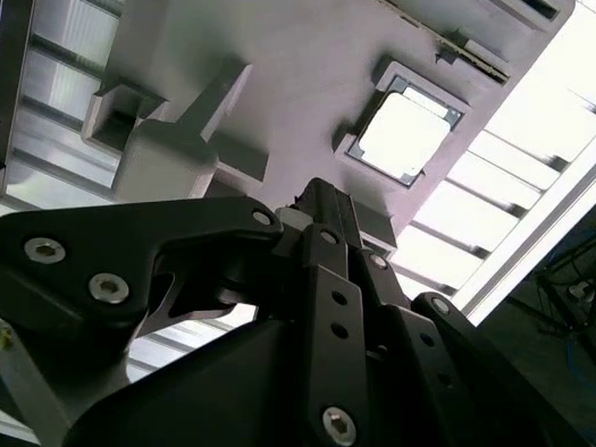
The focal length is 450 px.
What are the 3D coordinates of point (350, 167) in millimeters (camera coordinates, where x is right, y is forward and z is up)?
(34, 295, 36)

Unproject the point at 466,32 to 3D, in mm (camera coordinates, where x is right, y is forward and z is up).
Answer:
(93, 250, 106)

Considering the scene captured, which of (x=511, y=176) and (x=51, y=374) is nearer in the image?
(x=51, y=374)

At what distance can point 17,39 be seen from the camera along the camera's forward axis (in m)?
0.248

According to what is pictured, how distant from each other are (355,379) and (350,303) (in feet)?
0.077

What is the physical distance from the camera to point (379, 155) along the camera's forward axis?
0.274 metres

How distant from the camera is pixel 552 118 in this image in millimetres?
281

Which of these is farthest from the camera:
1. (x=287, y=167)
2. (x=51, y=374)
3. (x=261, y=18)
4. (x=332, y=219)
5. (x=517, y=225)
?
(x=517, y=225)

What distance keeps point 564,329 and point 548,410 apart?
1.136m

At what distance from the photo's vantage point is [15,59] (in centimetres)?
25.3

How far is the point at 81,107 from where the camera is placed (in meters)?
0.285

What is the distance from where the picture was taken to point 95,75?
275 mm

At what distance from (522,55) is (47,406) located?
0.281m

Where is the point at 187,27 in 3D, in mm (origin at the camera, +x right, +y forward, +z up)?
(-62, 254, 110)

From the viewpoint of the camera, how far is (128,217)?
3.62 inches

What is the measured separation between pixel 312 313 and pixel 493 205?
26.6cm

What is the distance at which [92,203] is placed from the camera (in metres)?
0.329

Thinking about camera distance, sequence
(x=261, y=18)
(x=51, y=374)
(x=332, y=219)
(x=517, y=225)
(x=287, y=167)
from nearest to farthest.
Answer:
(x=51, y=374), (x=332, y=219), (x=261, y=18), (x=287, y=167), (x=517, y=225)

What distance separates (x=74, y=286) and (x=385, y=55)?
0.233 meters

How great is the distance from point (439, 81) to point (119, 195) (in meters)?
0.197

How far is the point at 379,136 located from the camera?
268mm

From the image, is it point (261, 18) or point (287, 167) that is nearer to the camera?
point (261, 18)
